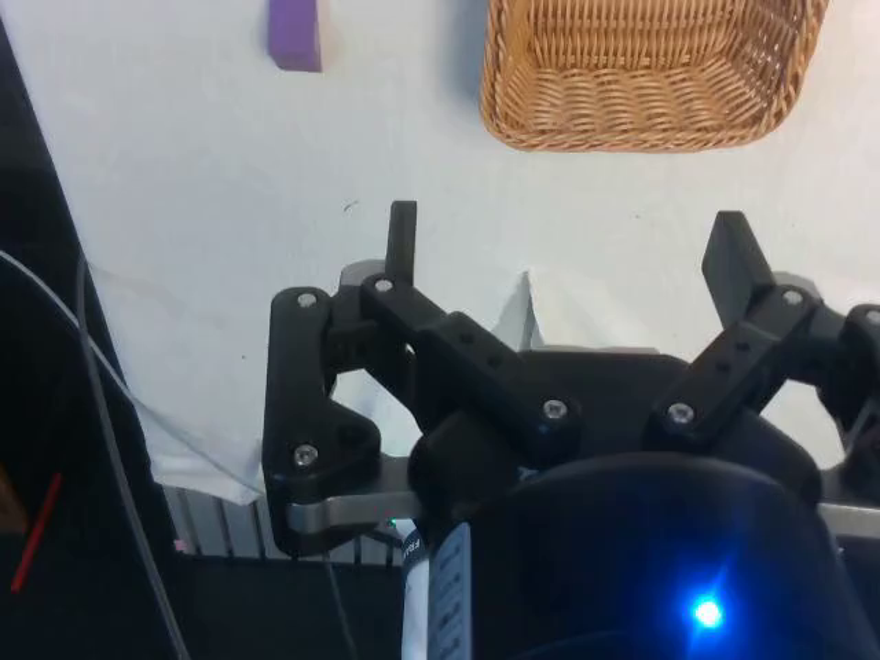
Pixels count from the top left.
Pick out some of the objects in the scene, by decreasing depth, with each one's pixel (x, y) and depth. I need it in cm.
- brown wicker basket: [560, 74]; 55.1 cm
- purple block: [293, 29]; 53.3 cm

